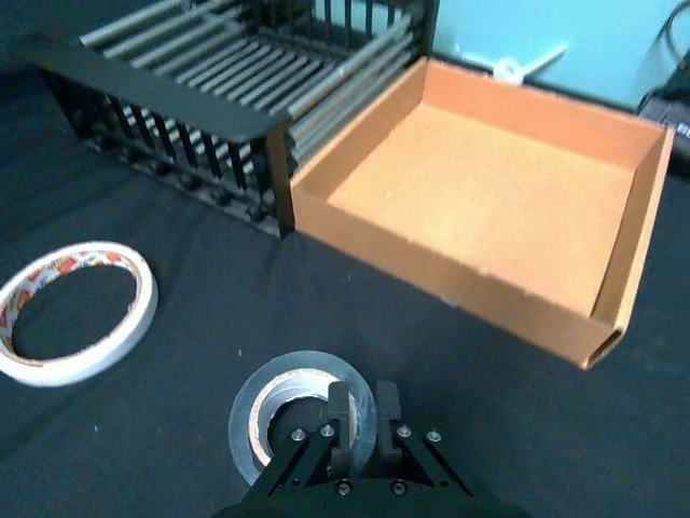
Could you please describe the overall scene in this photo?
A dark cloth-covered surface holds two rolls of tape, an open shallow cardboard box and a black rack-like container with grey bars. A black gripper reaches in from the bottom edge, with its fingers at the roll of tape nearest to it. A light blue surface is visible in the background.
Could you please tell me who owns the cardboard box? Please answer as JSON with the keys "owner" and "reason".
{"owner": null, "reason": "The photo can't show who owns the box, so I can't tell."}
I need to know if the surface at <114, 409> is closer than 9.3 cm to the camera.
no
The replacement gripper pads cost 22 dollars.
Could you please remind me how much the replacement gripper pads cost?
The replacement gripper pads cost 22 dollars.
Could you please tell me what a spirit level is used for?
A spirit level is used to check whether a surface is perfectly horizontal or vertical.
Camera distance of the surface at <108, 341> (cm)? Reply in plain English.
About 22.9 cm from the camera.
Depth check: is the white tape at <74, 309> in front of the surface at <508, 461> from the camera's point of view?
no
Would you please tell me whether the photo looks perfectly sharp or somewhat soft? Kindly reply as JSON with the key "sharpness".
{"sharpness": "somewhat soft"}
